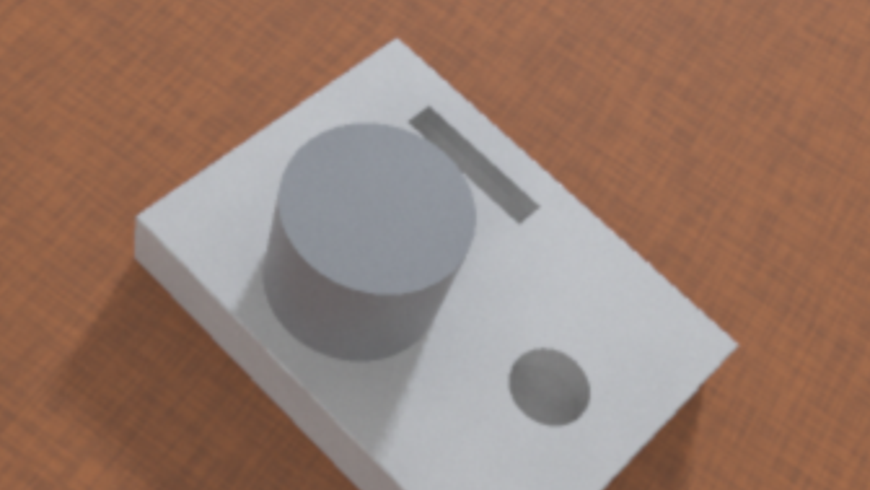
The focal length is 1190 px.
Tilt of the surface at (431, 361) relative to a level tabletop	0°
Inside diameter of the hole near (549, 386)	0.9 in
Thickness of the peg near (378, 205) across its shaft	1.9 in
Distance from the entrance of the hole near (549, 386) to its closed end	0.4 in
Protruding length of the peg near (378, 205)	1.5 in
